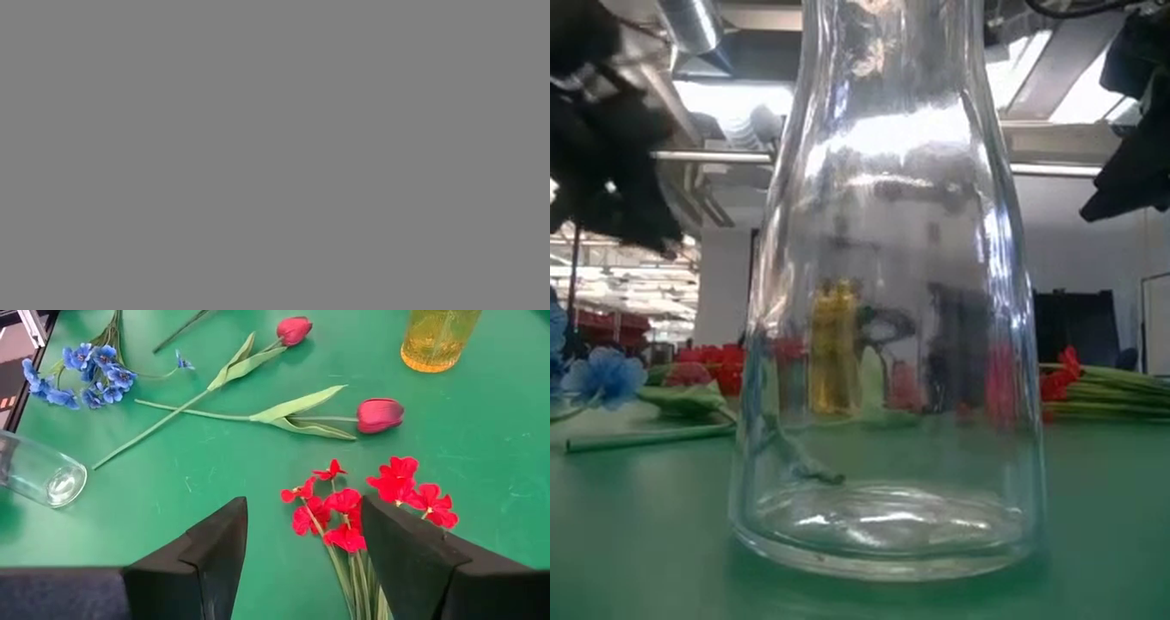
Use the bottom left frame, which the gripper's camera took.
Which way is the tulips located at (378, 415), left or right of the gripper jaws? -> Right
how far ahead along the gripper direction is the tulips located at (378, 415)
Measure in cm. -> 17.3 cm
